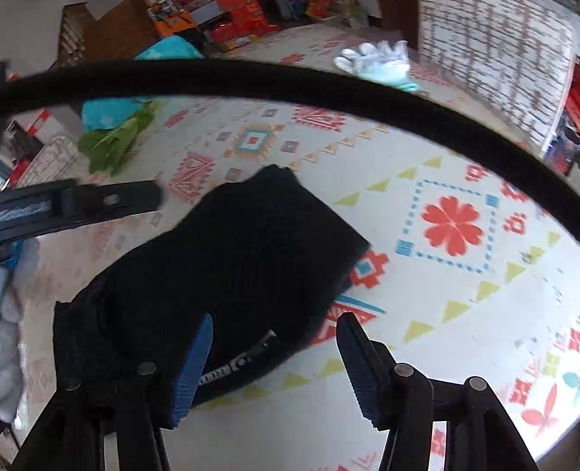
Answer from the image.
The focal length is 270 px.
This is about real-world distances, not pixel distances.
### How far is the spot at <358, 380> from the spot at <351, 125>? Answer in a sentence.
A string stretched from the spot at <358, 380> to the spot at <351, 125> would measure 305 millimeters.

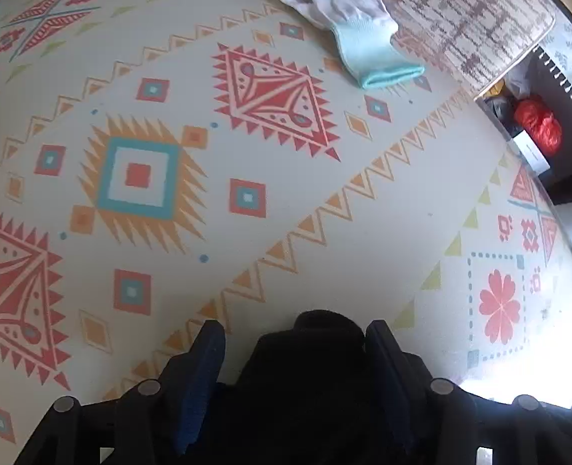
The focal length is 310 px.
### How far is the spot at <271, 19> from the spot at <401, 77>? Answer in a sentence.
A string stretched from the spot at <271, 19> to the spot at <401, 77> would measure 110 millimeters.

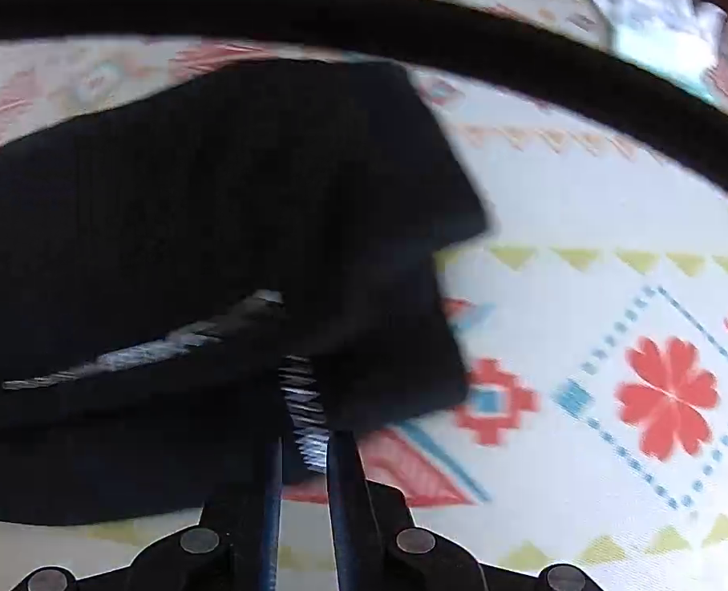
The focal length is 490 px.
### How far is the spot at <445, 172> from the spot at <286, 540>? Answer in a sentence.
A string stretched from the spot at <445, 172> to the spot at <286, 540> would measure 141 millimeters.

